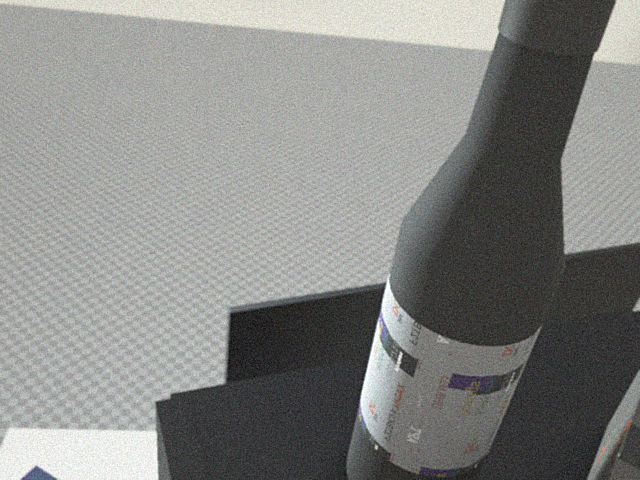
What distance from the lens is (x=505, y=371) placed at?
24.3cm

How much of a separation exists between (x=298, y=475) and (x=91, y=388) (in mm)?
1795

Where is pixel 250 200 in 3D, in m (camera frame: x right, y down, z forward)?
(-0.301, -0.171, 2.881)

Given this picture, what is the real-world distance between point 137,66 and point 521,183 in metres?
4.012

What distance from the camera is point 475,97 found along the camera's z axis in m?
4.158

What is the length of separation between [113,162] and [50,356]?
1206 millimetres

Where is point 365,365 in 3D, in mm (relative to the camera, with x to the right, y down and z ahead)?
(26, 71, 377)

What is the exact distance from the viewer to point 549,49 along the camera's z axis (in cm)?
18.6

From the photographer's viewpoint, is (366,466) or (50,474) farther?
(50,474)

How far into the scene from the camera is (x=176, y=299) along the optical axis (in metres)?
2.309

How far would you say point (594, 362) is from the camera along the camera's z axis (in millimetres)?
401

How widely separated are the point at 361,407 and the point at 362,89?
12.758ft

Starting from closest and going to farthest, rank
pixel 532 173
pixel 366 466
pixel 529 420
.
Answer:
pixel 532 173
pixel 366 466
pixel 529 420

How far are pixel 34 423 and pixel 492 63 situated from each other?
6.280 ft

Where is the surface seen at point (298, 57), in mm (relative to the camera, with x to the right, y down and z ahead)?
(-141, -1196, 4358)

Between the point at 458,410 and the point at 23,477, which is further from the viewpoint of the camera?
the point at 23,477

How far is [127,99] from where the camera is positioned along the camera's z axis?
3.546 m

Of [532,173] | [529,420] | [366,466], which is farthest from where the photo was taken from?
[529,420]

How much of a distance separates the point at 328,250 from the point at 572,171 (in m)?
1.583

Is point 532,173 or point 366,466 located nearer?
point 532,173

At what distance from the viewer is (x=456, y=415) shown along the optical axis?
0.252 meters

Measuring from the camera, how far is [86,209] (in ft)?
8.797

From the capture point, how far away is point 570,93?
19.5 centimetres
